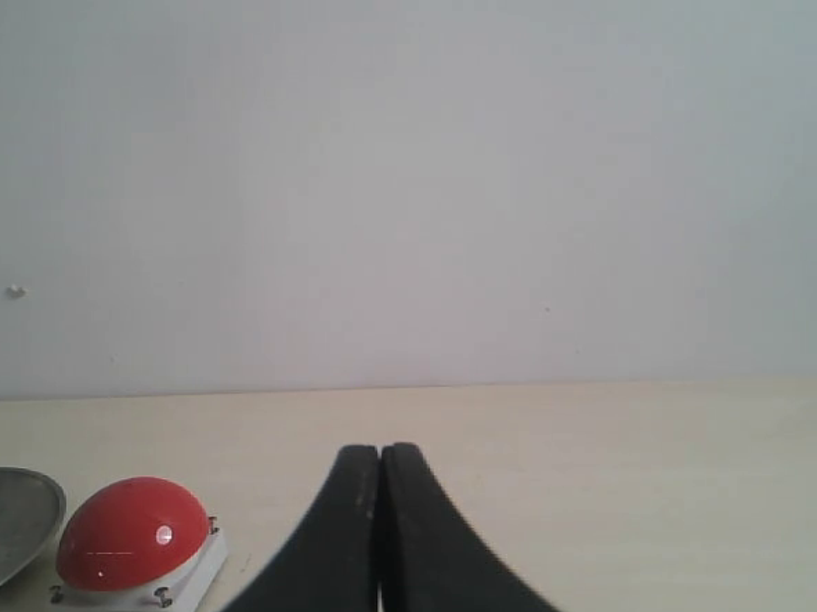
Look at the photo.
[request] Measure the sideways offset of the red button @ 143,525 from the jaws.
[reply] left 13.4 cm
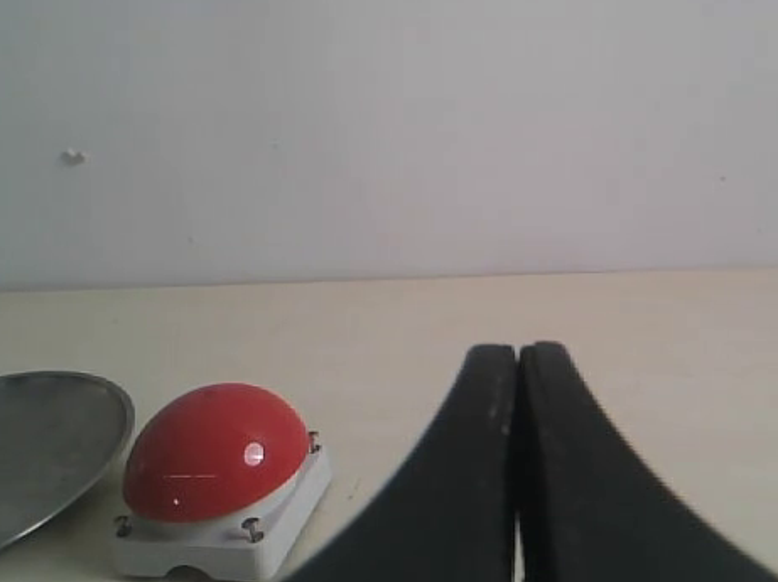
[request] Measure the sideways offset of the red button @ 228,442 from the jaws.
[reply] left 13.4 cm
